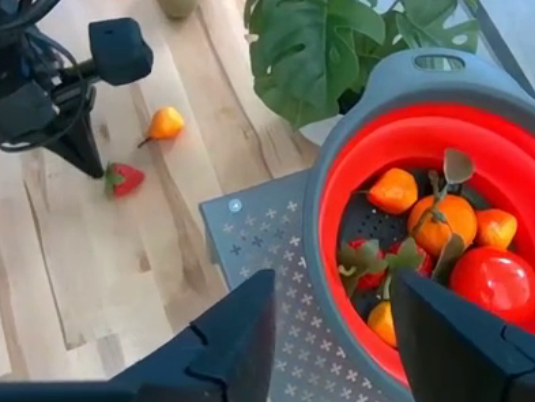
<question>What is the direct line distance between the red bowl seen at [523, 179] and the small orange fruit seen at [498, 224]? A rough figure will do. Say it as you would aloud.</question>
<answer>three centimetres</answer>
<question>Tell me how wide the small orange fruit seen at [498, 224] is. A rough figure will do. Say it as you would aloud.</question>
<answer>three centimetres</answer>
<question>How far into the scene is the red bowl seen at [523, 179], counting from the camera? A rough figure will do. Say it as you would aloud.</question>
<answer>thirty centimetres</answer>
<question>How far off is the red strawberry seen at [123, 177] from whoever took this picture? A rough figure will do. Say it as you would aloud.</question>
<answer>forty-three centimetres</answer>
